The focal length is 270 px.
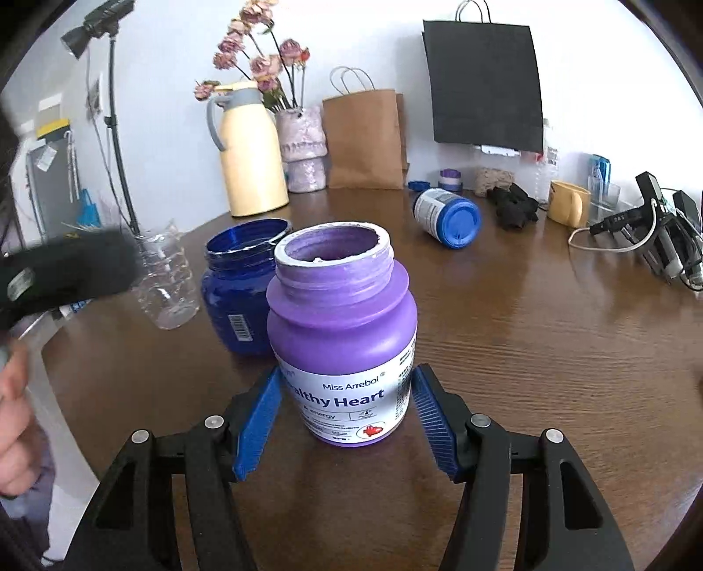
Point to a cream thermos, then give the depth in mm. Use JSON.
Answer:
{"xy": [250, 153], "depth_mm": 471}

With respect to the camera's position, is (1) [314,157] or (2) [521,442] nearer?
(2) [521,442]

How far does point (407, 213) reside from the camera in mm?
439

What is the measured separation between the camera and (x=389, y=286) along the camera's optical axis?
93 mm

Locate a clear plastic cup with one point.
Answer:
[167, 281]

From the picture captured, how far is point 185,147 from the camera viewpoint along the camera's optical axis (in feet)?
2.720

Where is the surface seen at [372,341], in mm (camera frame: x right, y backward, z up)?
(8, -90, -15)

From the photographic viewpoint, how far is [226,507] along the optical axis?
1.75 inches

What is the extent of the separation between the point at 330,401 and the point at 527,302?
206mm

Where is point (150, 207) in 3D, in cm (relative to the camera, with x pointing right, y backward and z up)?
(-104.1, -109.6, 47.6)

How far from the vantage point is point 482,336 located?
0.598ft

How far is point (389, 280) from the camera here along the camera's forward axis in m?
0.095

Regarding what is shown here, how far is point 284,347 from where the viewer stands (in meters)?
0.096

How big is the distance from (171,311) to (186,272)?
0.134 feet

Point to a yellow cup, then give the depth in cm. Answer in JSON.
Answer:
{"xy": [569, 204], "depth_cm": 34.2}

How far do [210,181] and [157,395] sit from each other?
975 millimetres

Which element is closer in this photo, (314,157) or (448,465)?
(448,465)

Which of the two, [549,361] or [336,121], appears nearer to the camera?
[549,361]

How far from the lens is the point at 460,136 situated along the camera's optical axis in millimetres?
469

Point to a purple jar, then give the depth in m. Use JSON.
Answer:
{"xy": [342, 333], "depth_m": 0.088}

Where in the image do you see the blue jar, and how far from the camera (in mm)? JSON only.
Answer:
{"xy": [237, 285], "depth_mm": 150}

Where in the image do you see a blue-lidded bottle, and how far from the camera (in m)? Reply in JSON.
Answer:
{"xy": [445, 217], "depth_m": 0.280}

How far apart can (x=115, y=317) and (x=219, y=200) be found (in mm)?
803
